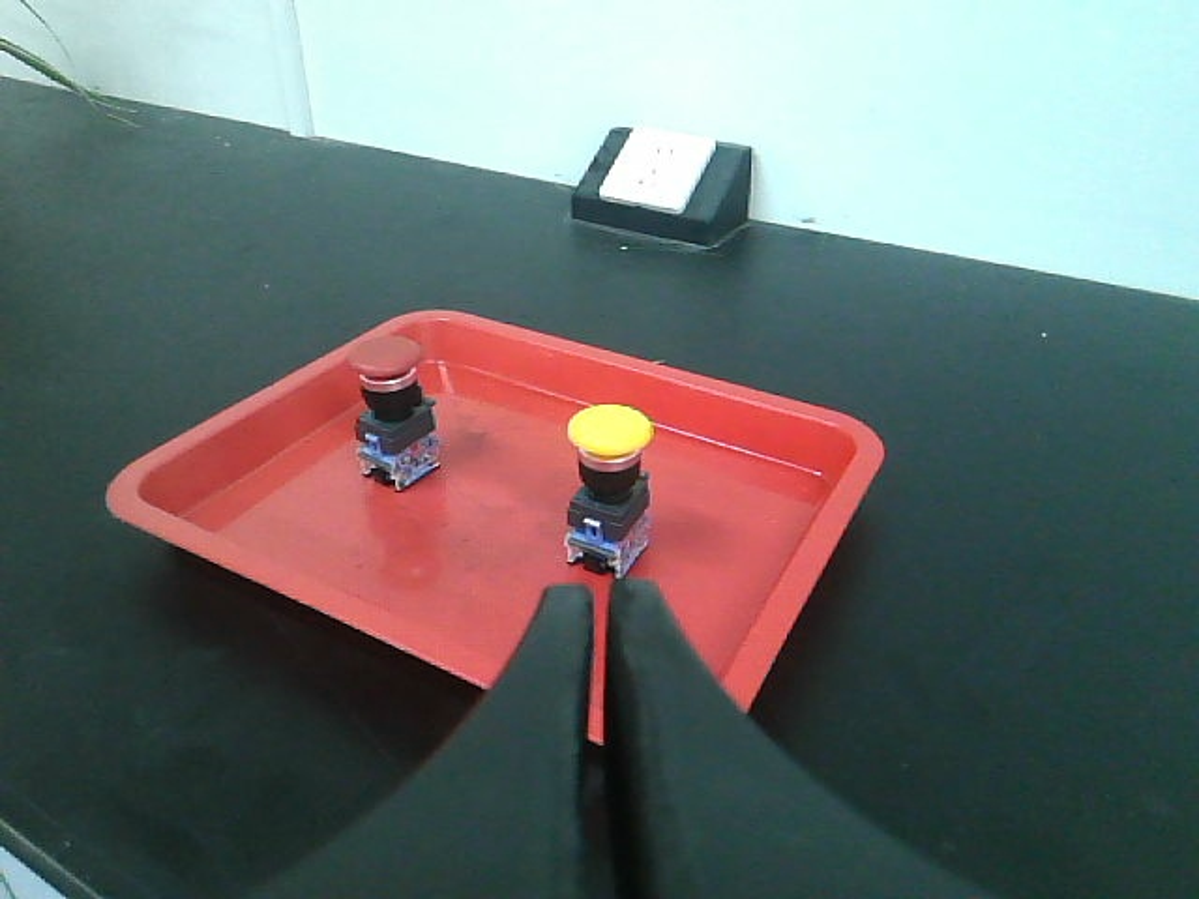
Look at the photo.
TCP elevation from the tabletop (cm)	21.4
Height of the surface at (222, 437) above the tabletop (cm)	2.9
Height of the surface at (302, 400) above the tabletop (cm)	2.5
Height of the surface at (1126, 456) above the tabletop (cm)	0.0
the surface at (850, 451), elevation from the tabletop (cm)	2.5
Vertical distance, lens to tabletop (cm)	30.3
